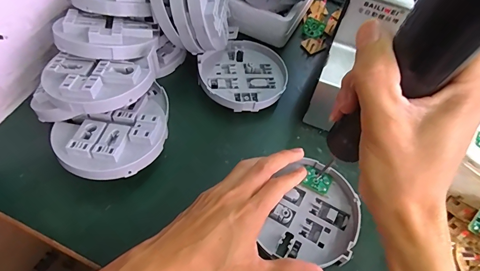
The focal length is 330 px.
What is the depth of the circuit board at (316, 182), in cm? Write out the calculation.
Endpoints: (304, 166), (332, 180)
Physical size: about 3.2 cm
Size in pixels = sqrt((332 - 304)^2 + (180 - 166)^2) = 31 px
Depth = focal length * physical size / size in pixels = 330 * 3.2 / 31 = 34.1 cm
